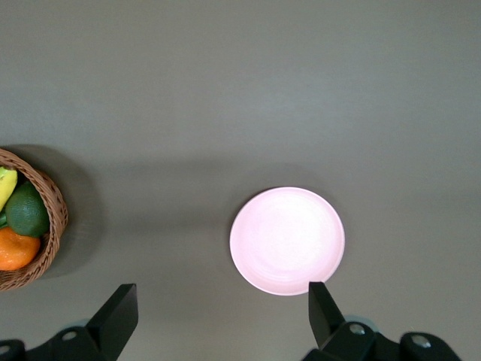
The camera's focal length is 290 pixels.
Would the horizontal pixel coordinate of the centre be smaller than that of the green fruit @ (25,210)?
no
The green fruit @ (25,210) would end up on which side, right or left, if the picture were turned through 180°?
right
